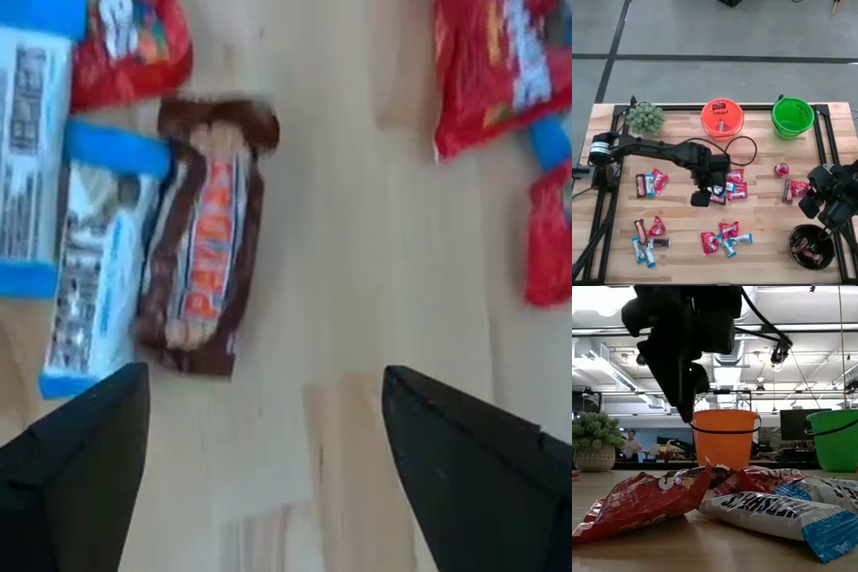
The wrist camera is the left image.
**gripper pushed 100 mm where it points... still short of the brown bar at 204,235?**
No.

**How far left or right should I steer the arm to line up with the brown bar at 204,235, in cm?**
Left: 1.6 cm.

